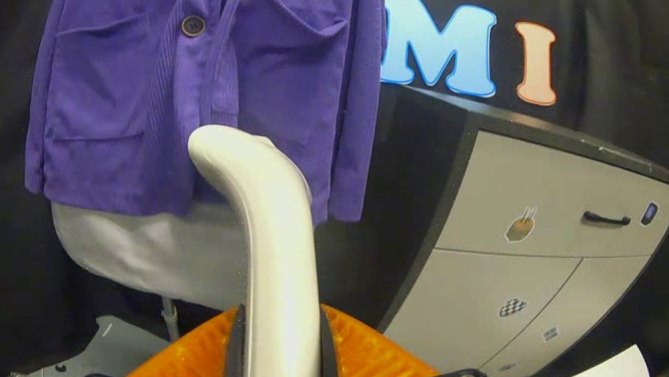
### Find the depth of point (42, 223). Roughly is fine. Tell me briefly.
Close to 67 centimetres.

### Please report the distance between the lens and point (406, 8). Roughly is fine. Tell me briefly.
The camera is 77 centimetres from point (406, 8).

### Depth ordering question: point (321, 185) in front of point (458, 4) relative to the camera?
yes

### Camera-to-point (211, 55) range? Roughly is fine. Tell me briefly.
I'd estimate 24 centimetres.

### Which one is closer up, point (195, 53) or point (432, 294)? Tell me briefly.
Point (195, 53), it seems.

